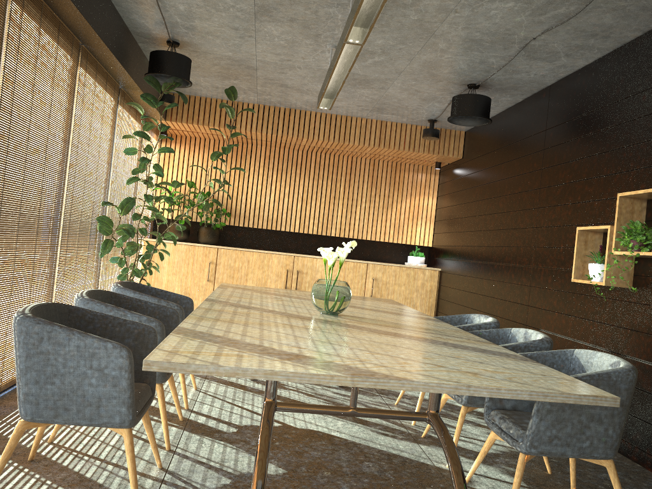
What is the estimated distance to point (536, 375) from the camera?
2473mm

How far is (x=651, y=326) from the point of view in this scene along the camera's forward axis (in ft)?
14.2

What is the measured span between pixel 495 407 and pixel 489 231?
441 centimetres

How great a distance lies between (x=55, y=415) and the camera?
2.70 m

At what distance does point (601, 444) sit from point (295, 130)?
6629mm

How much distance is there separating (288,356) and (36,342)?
4.14 feet

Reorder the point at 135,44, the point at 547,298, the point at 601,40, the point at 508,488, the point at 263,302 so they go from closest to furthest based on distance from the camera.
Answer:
the point at 508,488
the point at 263,302
the point at 601,40
the point at 547,298
the point at 135,44

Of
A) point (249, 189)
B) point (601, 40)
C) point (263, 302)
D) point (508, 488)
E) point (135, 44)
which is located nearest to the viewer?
point (508, 488)

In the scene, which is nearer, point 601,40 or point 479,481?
point 479,481

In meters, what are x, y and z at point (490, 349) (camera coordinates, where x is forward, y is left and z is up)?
(3.11, -0.91, -0.58)

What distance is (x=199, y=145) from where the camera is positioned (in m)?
9.84

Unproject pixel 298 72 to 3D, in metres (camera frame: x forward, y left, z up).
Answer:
(6.87, 0.34, 2.09)

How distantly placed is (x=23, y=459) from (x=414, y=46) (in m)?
4.79

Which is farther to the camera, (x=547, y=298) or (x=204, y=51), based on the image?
(x=204, y=51)

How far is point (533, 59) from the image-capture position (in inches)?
222

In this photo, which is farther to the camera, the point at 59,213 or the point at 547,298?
the point at 547,298

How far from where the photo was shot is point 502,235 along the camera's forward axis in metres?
7.18

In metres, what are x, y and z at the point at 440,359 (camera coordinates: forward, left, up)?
(2.64, -0.54, -0.54)

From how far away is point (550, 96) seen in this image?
20.7 ft

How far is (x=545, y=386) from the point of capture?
2.27 meters

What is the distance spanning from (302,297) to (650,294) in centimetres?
284

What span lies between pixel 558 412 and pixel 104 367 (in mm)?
2301

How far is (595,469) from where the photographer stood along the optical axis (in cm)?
410
